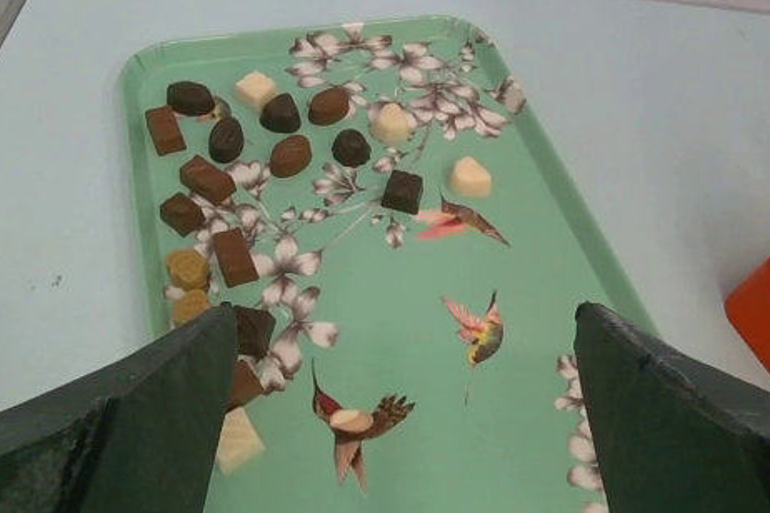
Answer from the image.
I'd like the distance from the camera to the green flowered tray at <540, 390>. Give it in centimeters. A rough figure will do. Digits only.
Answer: 40
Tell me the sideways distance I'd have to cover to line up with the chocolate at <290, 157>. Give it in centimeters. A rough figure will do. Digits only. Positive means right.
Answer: -8
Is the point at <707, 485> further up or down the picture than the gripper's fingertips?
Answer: down
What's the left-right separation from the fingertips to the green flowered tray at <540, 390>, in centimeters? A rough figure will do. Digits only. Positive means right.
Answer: 8
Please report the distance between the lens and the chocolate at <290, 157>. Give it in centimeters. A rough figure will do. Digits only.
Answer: 47
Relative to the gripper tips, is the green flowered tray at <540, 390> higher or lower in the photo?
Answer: lower
